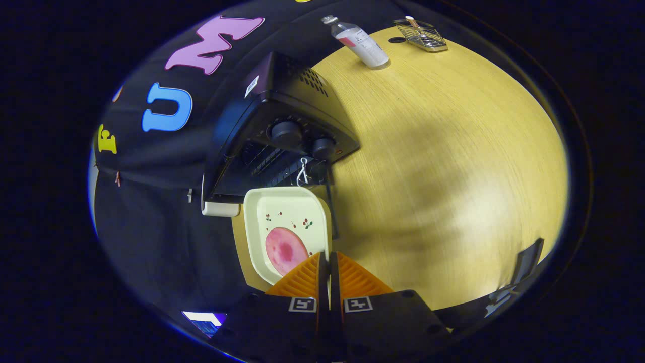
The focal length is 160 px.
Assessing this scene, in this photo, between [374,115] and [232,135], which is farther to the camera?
[374,115]

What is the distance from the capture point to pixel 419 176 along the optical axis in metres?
0.218

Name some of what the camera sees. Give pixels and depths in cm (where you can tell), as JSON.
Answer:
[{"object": "table", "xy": [453, 176], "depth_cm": 18.2}, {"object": "cream square plate", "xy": [287, 212], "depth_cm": 19.2}, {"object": "food", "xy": [285, 251]}, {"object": "dark wire rack", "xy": [272, 164]}, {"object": "plastic bottle", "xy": [360, 43]}, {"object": "small wire basket", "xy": [422, 35]}]

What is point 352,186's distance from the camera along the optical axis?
29.6 centimetres

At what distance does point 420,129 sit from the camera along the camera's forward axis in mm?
214

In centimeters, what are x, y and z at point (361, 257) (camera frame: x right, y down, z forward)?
(6.4, 14.8, 27.6)

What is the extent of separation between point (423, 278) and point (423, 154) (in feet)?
0.751

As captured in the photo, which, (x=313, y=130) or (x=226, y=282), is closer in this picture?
(x=313, y=130)

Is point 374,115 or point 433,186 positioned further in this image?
point 374,115

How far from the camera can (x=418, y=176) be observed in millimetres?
219

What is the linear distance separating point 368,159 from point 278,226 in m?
0.191

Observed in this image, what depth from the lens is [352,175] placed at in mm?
297

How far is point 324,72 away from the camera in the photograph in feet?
1.178

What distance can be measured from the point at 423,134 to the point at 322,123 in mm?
155

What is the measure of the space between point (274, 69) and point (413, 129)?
0.758ft

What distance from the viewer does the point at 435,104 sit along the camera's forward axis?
0.190 metres

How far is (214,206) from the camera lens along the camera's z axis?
0.534m

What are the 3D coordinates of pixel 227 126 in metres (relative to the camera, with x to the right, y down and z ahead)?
(-0.151, -0.108, 0.201)
